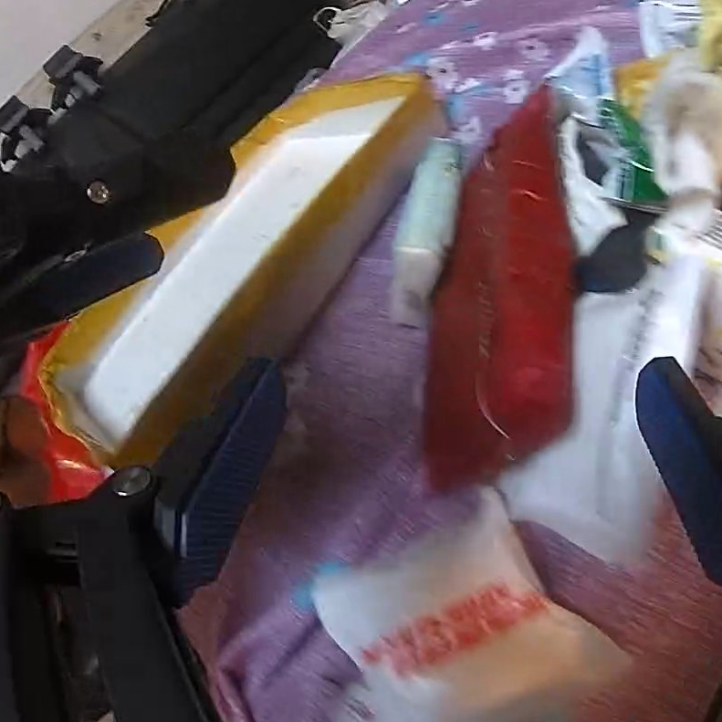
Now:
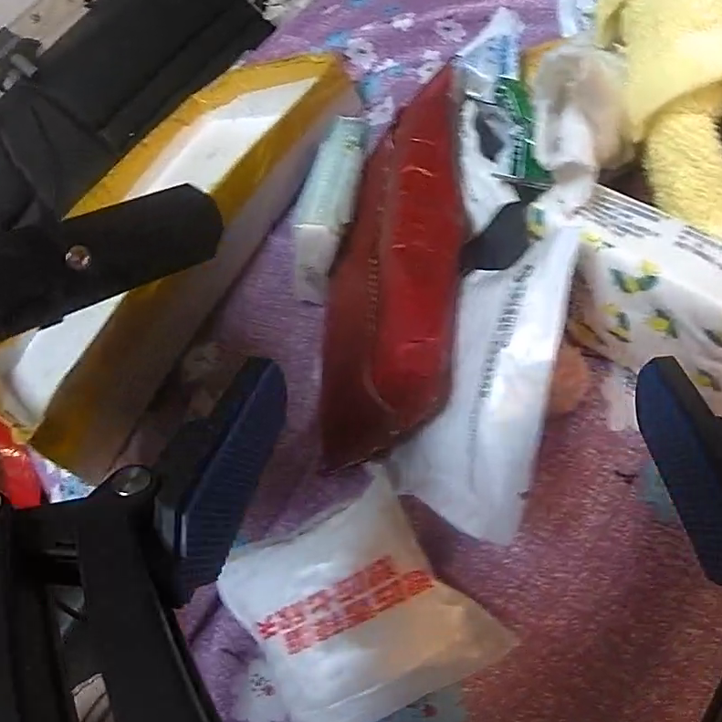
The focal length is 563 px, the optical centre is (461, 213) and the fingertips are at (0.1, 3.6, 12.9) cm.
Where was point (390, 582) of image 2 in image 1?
[503, 606]
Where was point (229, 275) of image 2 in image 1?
[318, 297]
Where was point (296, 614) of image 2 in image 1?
[403, 640]
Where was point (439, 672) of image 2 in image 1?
[549, 694]
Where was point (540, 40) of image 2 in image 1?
[627, 59]
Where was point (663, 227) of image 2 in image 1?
out of view
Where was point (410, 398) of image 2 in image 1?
[528, 423]
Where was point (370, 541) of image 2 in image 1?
[483, 566]
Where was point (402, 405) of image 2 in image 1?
[518, 430]
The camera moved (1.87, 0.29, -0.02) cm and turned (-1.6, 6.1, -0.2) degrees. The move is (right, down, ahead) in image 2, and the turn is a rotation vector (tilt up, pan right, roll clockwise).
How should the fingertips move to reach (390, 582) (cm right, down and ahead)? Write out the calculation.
Match in image 1: (503, 606)
Lens distortion: too large to triangulate
Estimated depth ≈ 13.8 cm
Right of the camera ≈ -2.1 cm
Down from the camera ≈ 10.8 cm
Offset = (right, down, depth) - fingertips = (-2.1, 10.8, 13.8) - (0.1, 3.6, 12.9) = (-2.2, 7.2, 0.9) cm
Between the fingers? no
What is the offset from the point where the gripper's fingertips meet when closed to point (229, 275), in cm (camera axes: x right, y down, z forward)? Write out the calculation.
Match in image 1: (318, 297)
Lens distortion: too large to triangulate
Estimated depth ≈ 29.3 cm
Right of the camera ≈ -12.9 cm
Down from the camera ≈ 3.4 cm
Offset = (right, down, depth) - fingertips = (-12.9, 3.4, 29.3) - (0.1, 3.6, 12.9) = (-13.0, -0.2, 16.4) cm
Between the fingers? no
